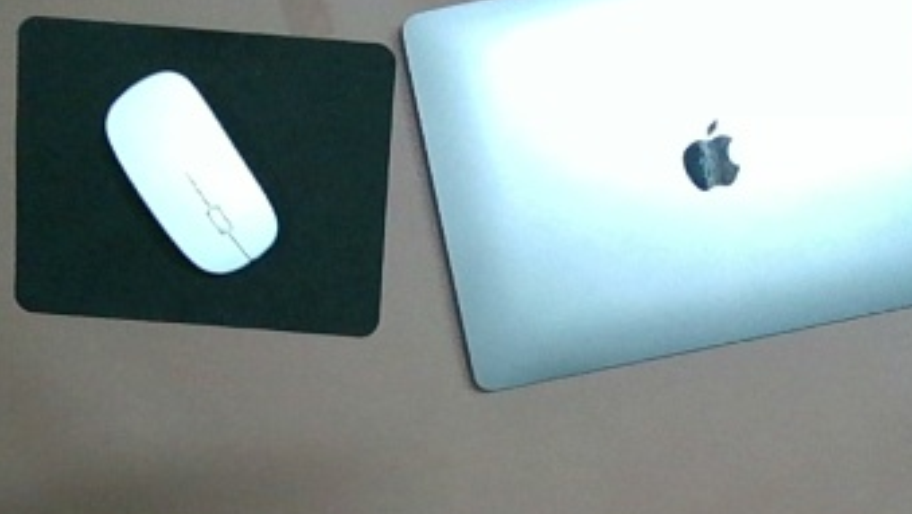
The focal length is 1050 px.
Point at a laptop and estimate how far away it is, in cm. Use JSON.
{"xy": [714, 149], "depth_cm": 58.0}
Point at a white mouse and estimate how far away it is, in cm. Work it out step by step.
Position in the image: (168, 141)
Edges: (132, 85), (246, 261)
Size in pixels = √((246 - 132)² + (261 - 85)²) = 210 px
True size ≈ 11.0 cm
Distance from the camera = focal length · true size / size in pixels = 1050 · 11.0 / 210 = 55.0 cm
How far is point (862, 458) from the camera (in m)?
0.616
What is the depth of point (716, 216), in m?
0.586
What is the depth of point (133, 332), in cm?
59.5
